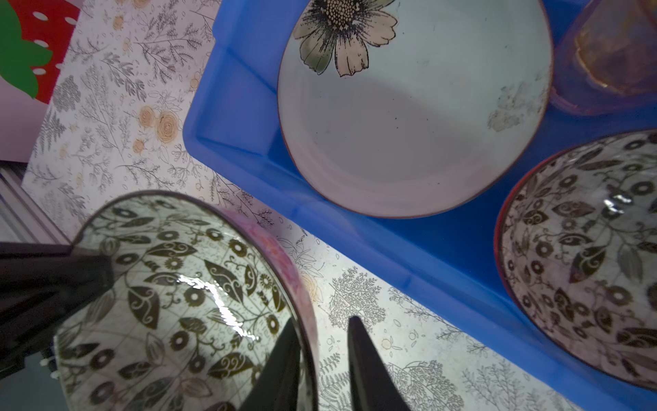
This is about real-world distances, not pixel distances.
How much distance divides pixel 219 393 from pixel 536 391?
245 mm

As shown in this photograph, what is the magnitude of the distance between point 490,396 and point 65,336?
11.60 inches

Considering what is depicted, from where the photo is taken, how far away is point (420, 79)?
0.18 metres

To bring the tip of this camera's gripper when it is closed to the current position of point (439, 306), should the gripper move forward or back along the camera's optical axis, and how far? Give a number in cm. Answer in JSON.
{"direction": "forward", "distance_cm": 2.6}

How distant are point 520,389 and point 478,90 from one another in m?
0.23

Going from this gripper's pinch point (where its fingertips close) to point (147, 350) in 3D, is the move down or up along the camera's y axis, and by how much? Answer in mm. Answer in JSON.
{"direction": "down", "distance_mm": 26}

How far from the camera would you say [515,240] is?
0.509 feet

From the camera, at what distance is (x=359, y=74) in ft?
0.65

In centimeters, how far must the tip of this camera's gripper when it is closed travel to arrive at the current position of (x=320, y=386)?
19.9

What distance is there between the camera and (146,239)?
0.359 ft

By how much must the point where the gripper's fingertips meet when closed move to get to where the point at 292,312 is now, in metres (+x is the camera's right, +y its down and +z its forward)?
(-0.010, -0.013, -0.013)

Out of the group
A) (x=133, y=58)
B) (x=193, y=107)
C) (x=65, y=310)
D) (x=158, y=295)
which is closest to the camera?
(x=65, y=310)

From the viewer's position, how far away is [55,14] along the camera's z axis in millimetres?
381

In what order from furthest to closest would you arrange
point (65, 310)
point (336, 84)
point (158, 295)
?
point (336, 84) > point (158, 295) > point (65, 310)

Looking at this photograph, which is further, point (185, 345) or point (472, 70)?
point (472, 70)

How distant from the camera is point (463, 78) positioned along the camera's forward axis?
176 millimetres

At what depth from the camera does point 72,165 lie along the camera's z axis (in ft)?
1.18

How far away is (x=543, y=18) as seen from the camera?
14.9cm

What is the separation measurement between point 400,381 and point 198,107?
28.3 centimetres

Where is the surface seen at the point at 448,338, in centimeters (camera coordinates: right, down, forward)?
(11.2, 11.8, 20.9)

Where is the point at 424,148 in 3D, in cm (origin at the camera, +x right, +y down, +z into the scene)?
(7.9, -3.8, 18.3)

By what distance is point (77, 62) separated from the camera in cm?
35.7

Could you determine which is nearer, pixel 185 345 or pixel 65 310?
pixel 65 310

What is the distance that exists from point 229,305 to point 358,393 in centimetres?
8.9

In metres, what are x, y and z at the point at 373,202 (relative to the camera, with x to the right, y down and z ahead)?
(0.039, 0.002, 0.184)

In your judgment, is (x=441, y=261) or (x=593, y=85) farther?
(x=441, y=261)

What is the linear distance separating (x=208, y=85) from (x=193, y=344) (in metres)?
0.16
